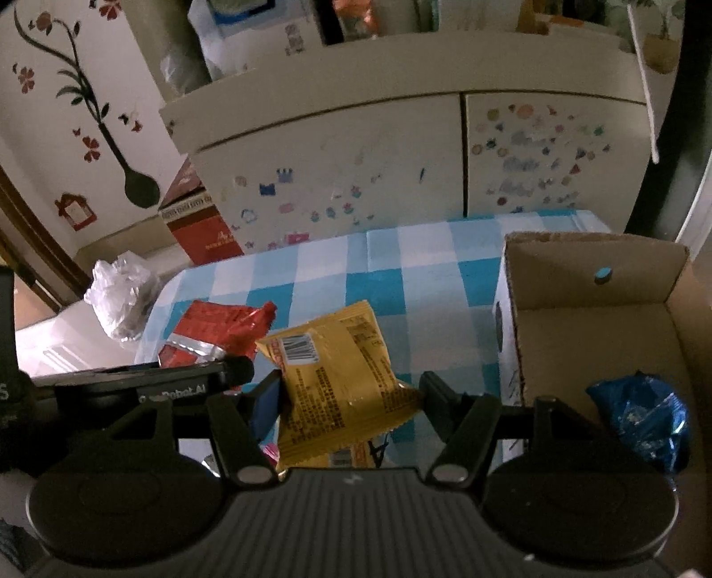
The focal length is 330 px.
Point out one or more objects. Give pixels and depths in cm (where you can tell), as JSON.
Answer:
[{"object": "yellow snack packet", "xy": [334, 378], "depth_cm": 12.7}, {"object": "blue packet", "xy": [642, 418]}, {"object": "open cardboard box", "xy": [593, 319], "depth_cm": 23.2}, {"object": "red packet", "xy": [214, 329], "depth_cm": 21.1}]

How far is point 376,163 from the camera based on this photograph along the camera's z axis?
0.30m

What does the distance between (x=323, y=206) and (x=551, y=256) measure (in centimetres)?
22.8

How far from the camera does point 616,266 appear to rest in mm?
207

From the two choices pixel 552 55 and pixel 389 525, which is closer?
pixel 389 525

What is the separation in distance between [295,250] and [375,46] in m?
0.23

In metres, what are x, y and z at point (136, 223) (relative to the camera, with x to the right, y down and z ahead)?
(-0.716, -0.222, 0.903)

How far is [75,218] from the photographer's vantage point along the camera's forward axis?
33.14 inches

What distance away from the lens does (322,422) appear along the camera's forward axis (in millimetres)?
117

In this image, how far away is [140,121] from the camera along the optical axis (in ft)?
2.15

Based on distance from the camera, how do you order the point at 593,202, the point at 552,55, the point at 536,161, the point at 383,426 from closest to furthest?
the point at 383,426, the point at 552,55, the point at 536,161, the point at 593,202

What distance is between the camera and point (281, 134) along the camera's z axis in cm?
27.7

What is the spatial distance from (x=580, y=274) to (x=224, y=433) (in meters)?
0.26

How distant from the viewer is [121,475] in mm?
45

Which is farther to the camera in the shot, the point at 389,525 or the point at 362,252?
the point at 362,252

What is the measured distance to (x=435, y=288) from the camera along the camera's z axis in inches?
11.79

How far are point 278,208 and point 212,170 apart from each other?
0.270 feet

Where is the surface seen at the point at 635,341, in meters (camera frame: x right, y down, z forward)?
(0.241, 0.042, 0.207)
